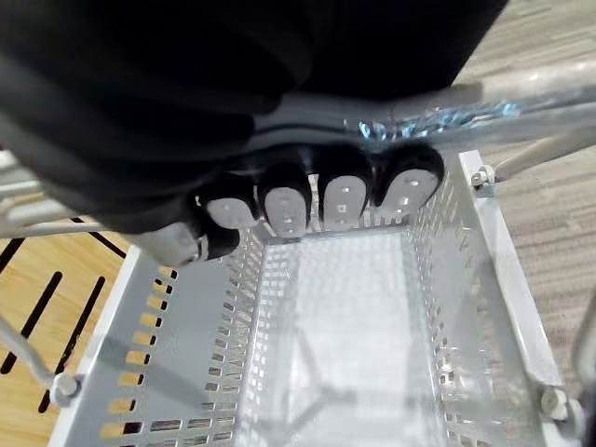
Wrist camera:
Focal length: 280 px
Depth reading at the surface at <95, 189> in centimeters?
approx. 5.9cm

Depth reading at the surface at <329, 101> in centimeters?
approx. 6.5cm

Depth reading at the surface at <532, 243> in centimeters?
approx. 64.6cm

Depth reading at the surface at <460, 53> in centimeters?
approx. 6.0cm

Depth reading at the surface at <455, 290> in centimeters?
approx. 23.6cm

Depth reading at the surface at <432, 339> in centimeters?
approx. 28.7cm

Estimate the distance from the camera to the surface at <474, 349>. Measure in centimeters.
approx. 19.2cm

